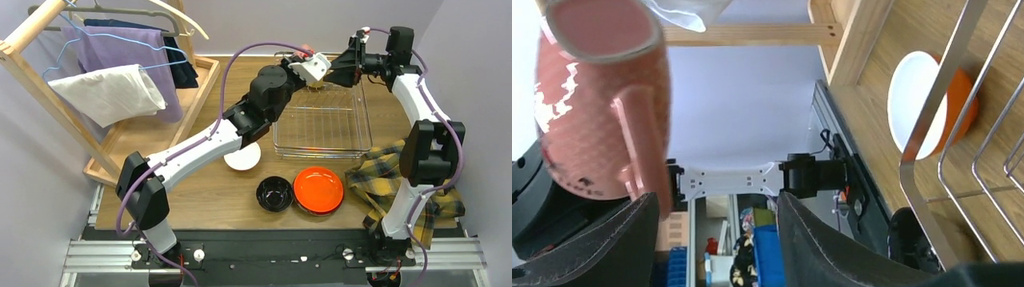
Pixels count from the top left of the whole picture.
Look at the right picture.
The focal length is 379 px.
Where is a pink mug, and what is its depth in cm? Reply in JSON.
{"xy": [600, 98], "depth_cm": 14.8}
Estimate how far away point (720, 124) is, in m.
1.047
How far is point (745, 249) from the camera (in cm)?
233.5
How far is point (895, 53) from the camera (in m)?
0.562
